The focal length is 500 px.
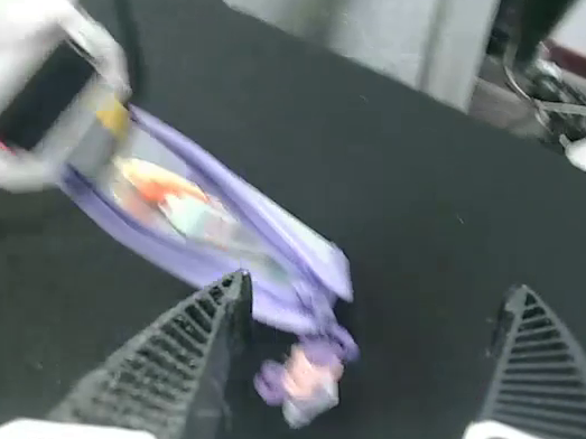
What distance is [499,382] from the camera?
0.297ft

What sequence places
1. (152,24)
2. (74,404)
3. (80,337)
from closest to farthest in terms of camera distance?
(74,404), (80,337), (152,24)

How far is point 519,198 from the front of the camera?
0.395m

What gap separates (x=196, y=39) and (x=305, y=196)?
174mm

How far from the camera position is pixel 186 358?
0.096 meters

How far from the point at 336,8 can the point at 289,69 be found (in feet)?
0.546

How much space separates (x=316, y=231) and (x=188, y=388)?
10.78 inches

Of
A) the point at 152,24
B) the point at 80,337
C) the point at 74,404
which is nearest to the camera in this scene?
the point at 74,404

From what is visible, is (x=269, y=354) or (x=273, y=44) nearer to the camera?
(x=269, y=354)

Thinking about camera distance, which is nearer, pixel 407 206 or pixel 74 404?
pixel 74 404

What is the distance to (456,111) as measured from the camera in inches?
16.89

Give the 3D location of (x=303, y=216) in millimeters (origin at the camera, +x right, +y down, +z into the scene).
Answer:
(7, -2, 365)

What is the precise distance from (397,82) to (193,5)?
195 mm

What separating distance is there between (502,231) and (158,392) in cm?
34.3

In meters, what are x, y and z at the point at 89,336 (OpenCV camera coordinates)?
(-0.122, 0.070, 0.310)

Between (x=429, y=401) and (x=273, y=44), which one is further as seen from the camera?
(x=273, y=44)

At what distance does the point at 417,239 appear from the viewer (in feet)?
1.208

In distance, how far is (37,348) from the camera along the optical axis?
30.3cm

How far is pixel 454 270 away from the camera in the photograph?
1.181 ft

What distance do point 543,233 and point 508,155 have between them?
0.072 m

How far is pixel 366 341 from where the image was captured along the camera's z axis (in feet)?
1.082

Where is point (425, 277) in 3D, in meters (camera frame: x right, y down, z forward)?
(0.093, 0.040, 0.355)

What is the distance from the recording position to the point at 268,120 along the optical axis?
0.401 metres
